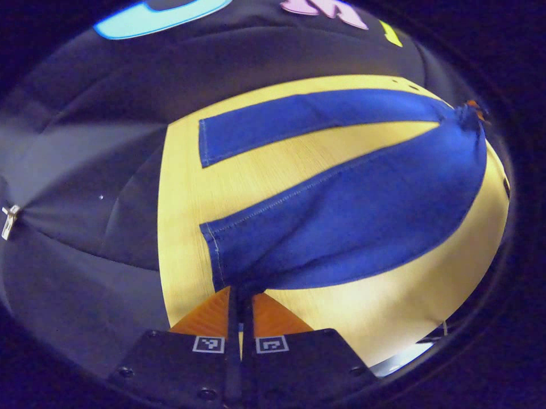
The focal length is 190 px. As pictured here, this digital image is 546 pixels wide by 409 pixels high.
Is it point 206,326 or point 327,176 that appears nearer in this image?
point 206,326

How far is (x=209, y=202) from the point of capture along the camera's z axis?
23.6 cm

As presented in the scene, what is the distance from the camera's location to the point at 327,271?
0.16m

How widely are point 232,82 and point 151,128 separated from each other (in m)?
0.27

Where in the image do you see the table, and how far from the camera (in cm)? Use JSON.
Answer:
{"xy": [185, 204], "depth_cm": 24.0}

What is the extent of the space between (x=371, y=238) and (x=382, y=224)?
0.03m

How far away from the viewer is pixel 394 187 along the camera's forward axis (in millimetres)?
199

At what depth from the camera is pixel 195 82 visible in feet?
1.06

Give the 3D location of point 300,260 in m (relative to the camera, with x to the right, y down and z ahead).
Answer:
(0.029, 0.063, 0.173)

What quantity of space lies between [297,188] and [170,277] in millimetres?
203

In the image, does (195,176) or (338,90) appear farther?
(338,90)

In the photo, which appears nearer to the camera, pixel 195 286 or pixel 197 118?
pixel 195 286

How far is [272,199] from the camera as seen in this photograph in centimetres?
21.9

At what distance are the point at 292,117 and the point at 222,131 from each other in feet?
0.46

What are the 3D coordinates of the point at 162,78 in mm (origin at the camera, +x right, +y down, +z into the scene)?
(-233, -337, 261)

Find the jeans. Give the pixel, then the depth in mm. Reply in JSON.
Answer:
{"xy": [390, 187], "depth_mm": 200}

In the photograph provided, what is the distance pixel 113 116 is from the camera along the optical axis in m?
0.27

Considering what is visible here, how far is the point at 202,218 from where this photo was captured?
0.729 ft

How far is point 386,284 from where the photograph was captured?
14.7 centimetres
